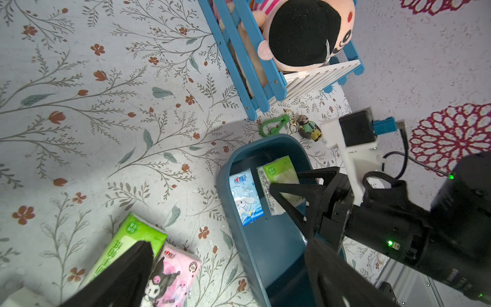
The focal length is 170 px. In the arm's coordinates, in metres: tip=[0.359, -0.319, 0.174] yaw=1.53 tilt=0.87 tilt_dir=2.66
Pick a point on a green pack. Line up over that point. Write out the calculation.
Green pack: pixel (135, 230)
Going straight down, the gripper lands at: (178, 224)
Offset right in the picture ≈ -0.054 m
Offset up in the picture ≈ -0.003 m
Picture right, in the arm's axes = (cos(yaw), sin(yaw)) = (cos(1.53), sin(1.53)) = (0.041, 0.999)
Picture up, in the arm's axes = (-sin(yaw), cos(yaw)) = (-0.999, 0.041)
Move = offset right × picture right + offset up × picture up = -0.054 × (0.041, 0.999) + (-0.003) × (-0.999, 0.041) = (0.001, -0.054) m
Goal = tip + move = (0.359, -0.319) + (0.001, -0.054) = (0.360, -0.373) m
Length of the move = √(0.001² + (-0.054)²) = 0.054 m
Lined up before moving (within 0.02 m)? 0.054 ≥ 0.02, so no
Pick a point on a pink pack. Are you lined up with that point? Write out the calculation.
Pink pack: pixel (178, 266)
Going straight down, the gripper lands at: (178, 224)
Offset right in the picture ≈ -0.002 m
Offset up in the picture ≈ -0.044 m
Picture right, in the arm's axes = (cos(yaw), sin(yaw)) = (cos(1.53), sin(1.53)) = (0.041, 0.999)
Picture up, in the arm's axes = (-sin(yaw), cos(yaw)) = (-0.999, 0.041)
Move = offset right × picture right + offset up × picture up = -0.002 × (0.041, 0.999) + (-0.044) × (-0.999, 0.041) = (0.044, -0.004) m
Goal = tip + move = (0.359, -0.319) + (0.044, -0.004) = (0.403, -0.323) m
Length of the move = √(0.044² + (-0.004)²) = 0.044 m
Lined up (within 0.02 m)? 0.044 ≥ 0.02, so no
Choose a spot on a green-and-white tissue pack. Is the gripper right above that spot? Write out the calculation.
Green-and-white tissue pack: pixel (278, 172)
Going straight down, the gripper lands at: (178, 224)
Offset right in the picture ≈ 0.136 m
Offset up in the picture ≈ 0.071 m
Picture right, in the arm's axes = (cos(yaw), sin(yaw)) = (cos(1.53), sin(1.53)) = (0.041, 0.999)
Picture up, in the arm's axes = (-sin(yaw), cos(yaw)) = (-0.999, 0.041)
Move = offset right × picture right + offset up × picture up = 0.136 × (0.041, 0.999) + 0.071 × (-0.999, 0.041) = (-0.065, 0.139) m
Goal = tip + move = (0.359, -0.319) + (-0.065, 0.139) = (0.294, -0.180) m
Length of the move = √((-0.065)² + 0.139²) = 0.153 m
Lined up (within 0.02 m)? 0.153 ≥ 0.02, so no
